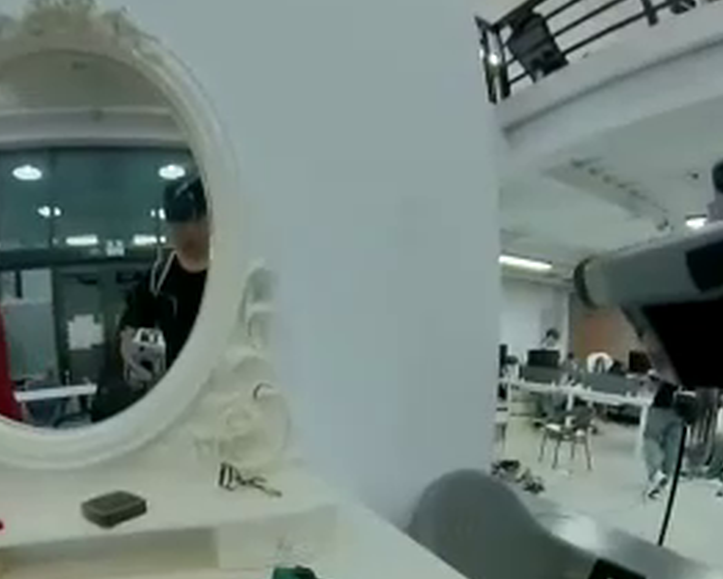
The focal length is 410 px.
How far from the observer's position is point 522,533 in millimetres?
758

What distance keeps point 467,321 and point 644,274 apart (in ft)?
2.254

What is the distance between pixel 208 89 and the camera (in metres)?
0.648

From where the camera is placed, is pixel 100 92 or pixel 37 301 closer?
pixel 37 301

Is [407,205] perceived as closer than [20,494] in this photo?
No

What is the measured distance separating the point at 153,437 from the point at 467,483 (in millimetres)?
626

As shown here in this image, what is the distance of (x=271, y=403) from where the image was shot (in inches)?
23.69

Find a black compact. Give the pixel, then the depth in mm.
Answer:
(114,508), 382 mm

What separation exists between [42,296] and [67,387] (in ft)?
0.455

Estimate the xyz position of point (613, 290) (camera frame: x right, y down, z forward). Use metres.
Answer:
(0.117, -0.005, 0.192)

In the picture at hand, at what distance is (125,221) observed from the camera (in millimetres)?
573

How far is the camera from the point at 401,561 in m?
0.492

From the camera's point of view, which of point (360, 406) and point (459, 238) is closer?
point (360, 406)

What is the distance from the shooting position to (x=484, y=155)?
942 mm

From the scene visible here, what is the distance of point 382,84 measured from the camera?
0.823m

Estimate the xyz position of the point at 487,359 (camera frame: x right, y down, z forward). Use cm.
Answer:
(26.6, 13.8, 88.4)

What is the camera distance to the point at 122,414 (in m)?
0.490

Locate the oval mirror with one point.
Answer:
(59,224)

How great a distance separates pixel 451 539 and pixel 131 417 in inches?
24.76
